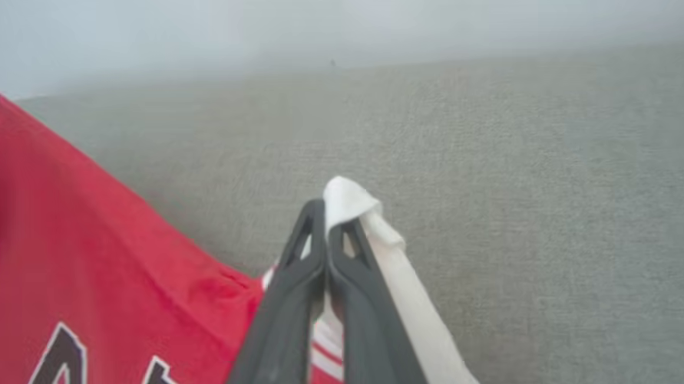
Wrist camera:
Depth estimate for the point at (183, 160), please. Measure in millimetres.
326 millimetres
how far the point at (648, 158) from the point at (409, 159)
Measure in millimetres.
152 millimetres
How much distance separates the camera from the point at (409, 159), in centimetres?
27.2 centimetres
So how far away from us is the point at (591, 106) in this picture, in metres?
0.270 metres
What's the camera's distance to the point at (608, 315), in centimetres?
18.8 centimetres
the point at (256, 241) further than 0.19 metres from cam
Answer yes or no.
Yes
